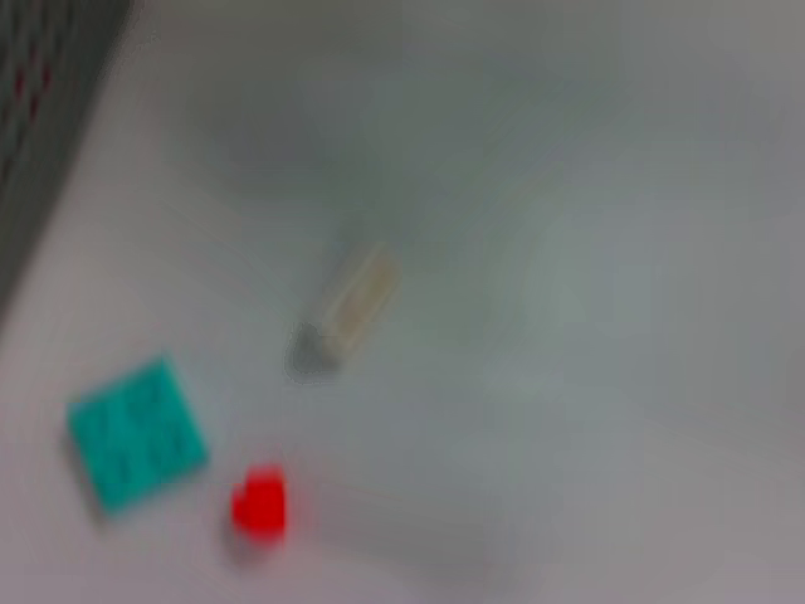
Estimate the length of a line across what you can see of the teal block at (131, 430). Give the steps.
Physical span ~ 3.6 cm
Endpoints: (108, 385), (160, 487)
Span in the image = sqrt((160 - 108)**2 + (487 - 385)**2) = 114 px
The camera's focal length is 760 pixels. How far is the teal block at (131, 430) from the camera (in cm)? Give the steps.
Depth = focal length * physical span / span in the image = 760 * 3.6 / 114 = 24.0 cm
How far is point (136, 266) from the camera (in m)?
0.258
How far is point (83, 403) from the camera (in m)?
0.240
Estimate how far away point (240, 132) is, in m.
0.275
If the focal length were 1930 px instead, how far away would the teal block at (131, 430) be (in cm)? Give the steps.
Depth = focal length * physical span / span in the image = 1930 * 3.6 / 114 = 60.9 cm
